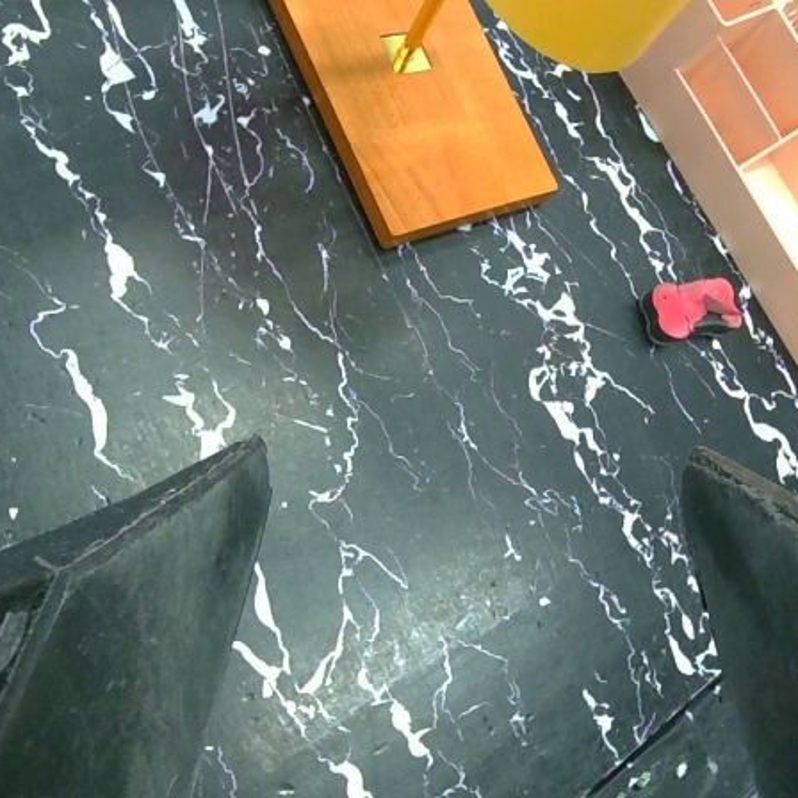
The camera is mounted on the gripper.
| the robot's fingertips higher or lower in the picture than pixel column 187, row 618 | higher |
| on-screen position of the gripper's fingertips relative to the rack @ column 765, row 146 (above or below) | below |
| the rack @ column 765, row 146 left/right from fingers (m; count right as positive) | 0.20 |
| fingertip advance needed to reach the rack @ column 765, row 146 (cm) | 35 |
